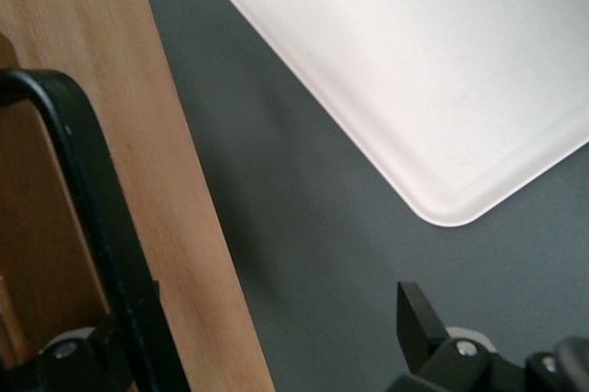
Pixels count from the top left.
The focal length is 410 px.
Q: Using the camera on my hand, how far up or down is the handle at 75,160 from where I point?
A: 5.7 cm up
Q: How far is the tray at 431,35 beyond where the jaws currently end, along the gripper axis?
A: 18.3 cm
Q: vertical gripper-frame offset to the tray at 431,35?
A: 12.3 cm up
Q: How far left or right should I steer the arm to line up with the handle at 75,160?
A: 4.6 cm left
Q: Exercise: find the lateral displacement from the fingertips to the tray at 431,35.
A: 11.3 cm right
